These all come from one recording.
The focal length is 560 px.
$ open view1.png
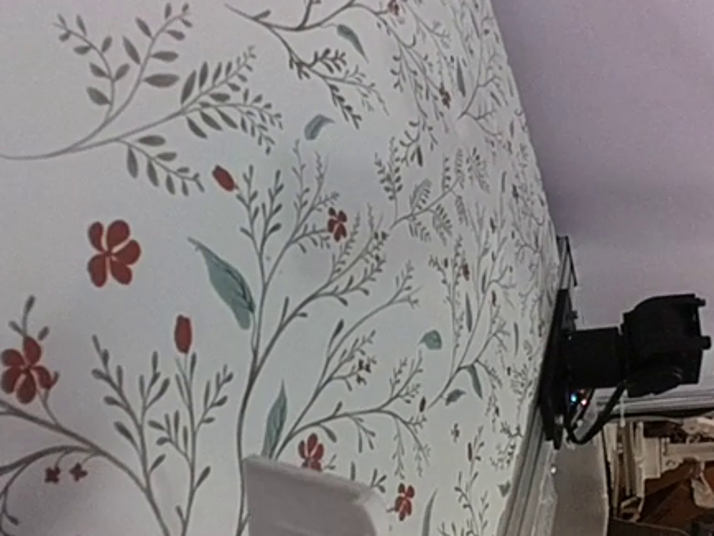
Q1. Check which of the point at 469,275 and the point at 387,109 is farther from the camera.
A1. The point at 469,275

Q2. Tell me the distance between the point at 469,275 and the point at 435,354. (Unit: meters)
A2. 0.081m

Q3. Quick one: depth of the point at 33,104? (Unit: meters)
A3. 0.109m

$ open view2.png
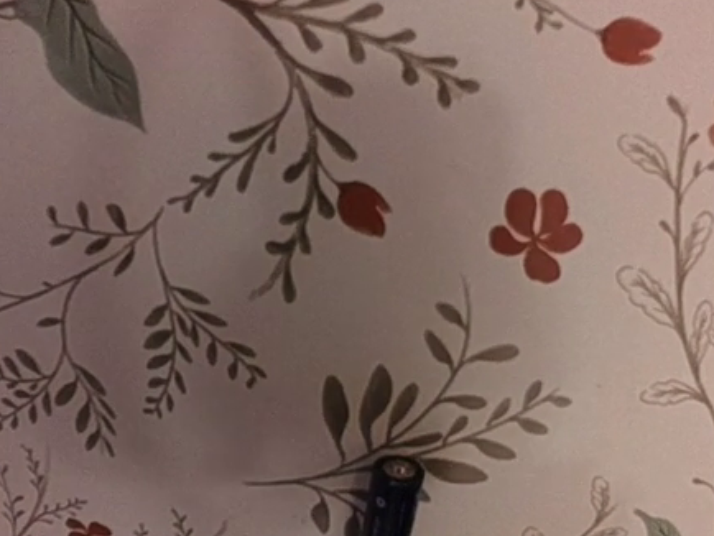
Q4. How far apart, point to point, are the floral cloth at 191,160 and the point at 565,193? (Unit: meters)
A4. 0.066m

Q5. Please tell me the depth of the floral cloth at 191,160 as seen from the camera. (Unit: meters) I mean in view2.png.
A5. 0.097m

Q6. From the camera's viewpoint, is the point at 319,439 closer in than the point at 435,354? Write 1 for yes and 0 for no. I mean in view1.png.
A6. 1

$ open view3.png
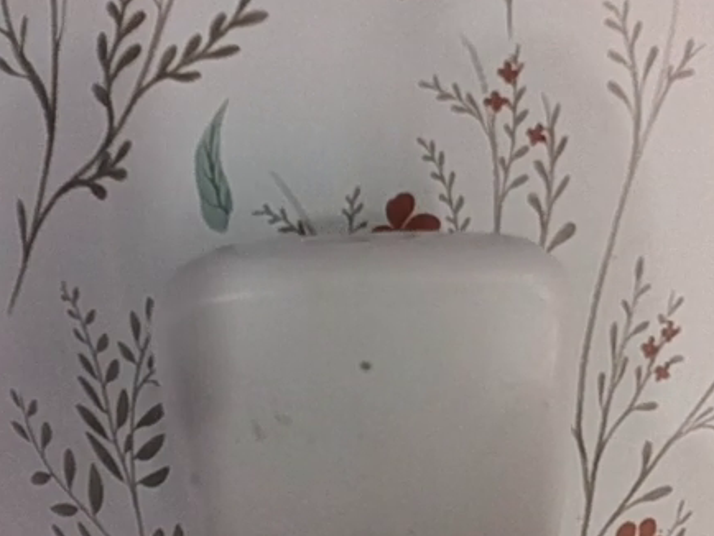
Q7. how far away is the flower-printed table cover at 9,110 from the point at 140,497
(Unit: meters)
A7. 0.094m

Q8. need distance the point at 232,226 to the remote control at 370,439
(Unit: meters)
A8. 0.058m

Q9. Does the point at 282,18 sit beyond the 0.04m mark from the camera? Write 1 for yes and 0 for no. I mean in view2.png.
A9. 1

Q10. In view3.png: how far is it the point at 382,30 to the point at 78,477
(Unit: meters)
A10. 0.119m

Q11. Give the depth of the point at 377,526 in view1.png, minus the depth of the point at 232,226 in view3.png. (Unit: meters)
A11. -0.021m

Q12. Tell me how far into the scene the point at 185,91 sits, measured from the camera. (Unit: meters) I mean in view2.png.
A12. 0.094m

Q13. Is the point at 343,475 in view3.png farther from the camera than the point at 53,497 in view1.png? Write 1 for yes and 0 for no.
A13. 0

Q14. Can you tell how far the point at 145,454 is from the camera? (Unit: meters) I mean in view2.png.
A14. 0.113m

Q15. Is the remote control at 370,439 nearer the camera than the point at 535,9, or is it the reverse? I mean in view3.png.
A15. The remote control at 370,439

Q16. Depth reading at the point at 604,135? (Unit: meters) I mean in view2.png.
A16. 0.091m

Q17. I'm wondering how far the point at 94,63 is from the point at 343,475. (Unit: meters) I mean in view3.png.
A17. 0.098m

